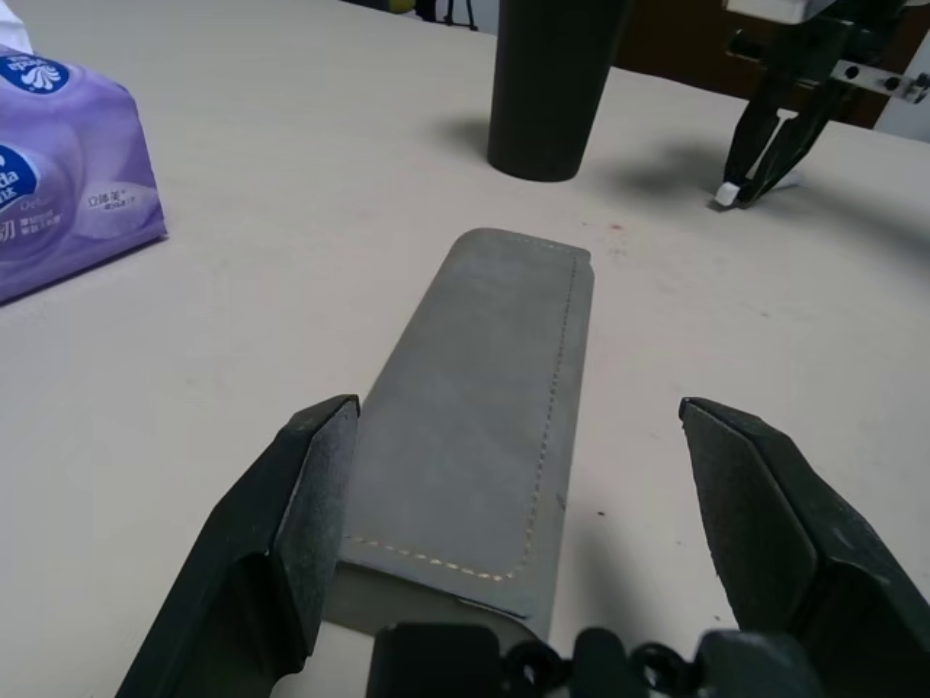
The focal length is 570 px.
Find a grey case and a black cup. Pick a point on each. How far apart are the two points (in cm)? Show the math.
Grey case: pixel (470, 413), depth ~ 14.8 cm
Black cup: pixel (557, 44), depth ~ 29.6 cm
Offset in the image plane ~ 18.4 cm
Depth offset = 29.6 - 14.8 = 14.8 cm
Total distance = sqrt(offset in the image plane**2 + depth offset**2) = sqrt(18.4**2 + 14.8**2) = 23.6 cm
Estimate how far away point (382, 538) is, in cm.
11.9
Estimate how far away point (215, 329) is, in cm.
20.2
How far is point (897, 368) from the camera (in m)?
0.235
